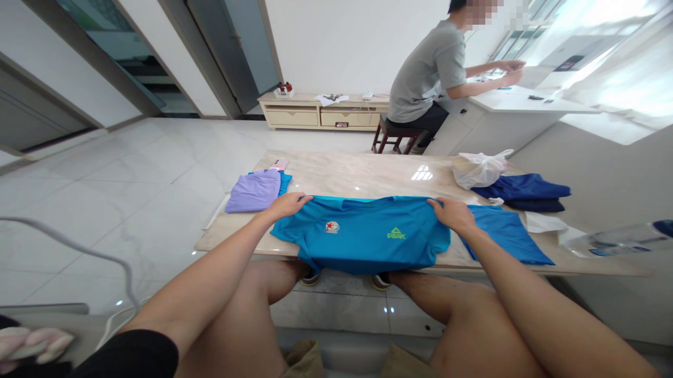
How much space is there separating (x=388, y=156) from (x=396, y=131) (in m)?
0.592

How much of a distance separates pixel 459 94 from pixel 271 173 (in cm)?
113.7

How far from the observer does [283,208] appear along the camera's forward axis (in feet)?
1.329

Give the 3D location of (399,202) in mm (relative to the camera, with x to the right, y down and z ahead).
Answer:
(206, 56, 516)

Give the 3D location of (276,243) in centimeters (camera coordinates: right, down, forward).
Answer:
(-17.7, 22.5, 51.0)

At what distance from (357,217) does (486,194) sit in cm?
56.3

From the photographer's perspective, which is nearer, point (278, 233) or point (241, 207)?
point (278, 233)

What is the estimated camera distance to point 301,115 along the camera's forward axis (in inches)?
73.37

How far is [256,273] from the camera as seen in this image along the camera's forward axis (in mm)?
331

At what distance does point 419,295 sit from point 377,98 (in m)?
2.178

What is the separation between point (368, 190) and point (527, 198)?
1.975 ft

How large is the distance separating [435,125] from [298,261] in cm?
139.5

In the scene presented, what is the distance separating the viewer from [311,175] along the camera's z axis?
0.767 m

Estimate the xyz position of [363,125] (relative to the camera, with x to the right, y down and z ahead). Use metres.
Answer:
(0.360, -1.020, 1.957)

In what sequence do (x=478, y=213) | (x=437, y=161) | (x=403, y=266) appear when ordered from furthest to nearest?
(x=437, y=161), (x=478, y=213), (x=403, y=266)

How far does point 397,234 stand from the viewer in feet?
1.637

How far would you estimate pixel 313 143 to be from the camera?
1.911 m

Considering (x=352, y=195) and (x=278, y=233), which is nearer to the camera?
(x=278, y=233)

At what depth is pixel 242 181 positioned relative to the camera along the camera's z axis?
0.684 metres

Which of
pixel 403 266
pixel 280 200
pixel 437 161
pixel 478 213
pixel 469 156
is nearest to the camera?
pixel 280 200

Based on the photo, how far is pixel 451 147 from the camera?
1052 millimetres

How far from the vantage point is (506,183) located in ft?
2.164

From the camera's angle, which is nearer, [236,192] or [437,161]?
[236,192]
